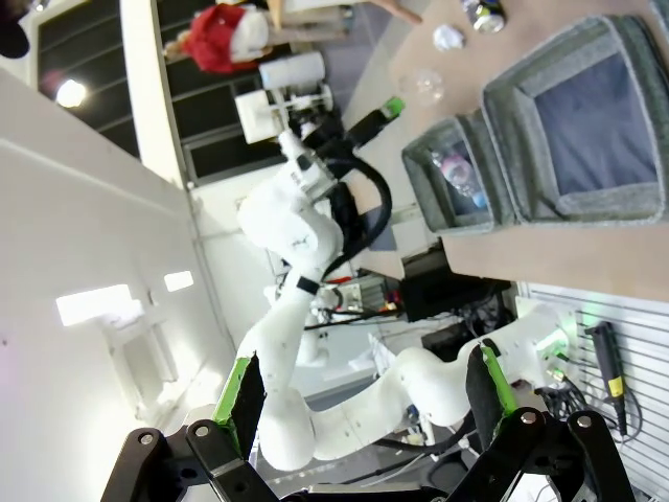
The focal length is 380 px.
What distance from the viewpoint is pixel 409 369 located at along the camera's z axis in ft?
2.493

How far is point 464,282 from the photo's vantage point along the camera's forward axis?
198.4cm

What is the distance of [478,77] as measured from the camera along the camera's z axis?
61.4 centimetres

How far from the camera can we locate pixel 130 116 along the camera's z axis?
5.293 meters

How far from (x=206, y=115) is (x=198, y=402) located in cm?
446.1

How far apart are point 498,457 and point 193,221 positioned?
234.37 inches

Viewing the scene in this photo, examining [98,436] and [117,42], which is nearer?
[98,436]

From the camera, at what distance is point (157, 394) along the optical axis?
2.655 metres

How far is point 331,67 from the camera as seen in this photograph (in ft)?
14.580

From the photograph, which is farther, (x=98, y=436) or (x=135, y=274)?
(x=135, y=274)

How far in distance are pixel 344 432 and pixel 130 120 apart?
6213 mm

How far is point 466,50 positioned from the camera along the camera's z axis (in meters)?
0.610

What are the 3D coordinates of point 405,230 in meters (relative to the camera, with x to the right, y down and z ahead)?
(0.494, -0.210, 2.571)

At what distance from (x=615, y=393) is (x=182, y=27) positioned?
23.776ft

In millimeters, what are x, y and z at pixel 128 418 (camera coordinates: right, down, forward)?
(-1307, 1007, 2072)

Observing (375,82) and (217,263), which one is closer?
(375,82)

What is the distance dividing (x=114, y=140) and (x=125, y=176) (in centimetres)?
269.8

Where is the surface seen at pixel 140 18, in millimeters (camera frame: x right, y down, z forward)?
(-3370, -4275, 5176)

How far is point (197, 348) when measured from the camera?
407.6cm

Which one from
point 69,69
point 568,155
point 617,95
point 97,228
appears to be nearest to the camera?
point 617,95

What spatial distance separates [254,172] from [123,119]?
238.9 cm

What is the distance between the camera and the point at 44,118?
6.085 ft

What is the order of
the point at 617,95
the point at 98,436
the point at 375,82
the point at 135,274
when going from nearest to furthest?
the point at 617,95
the point at 98,436
the point at 135,274
the point at 375,82
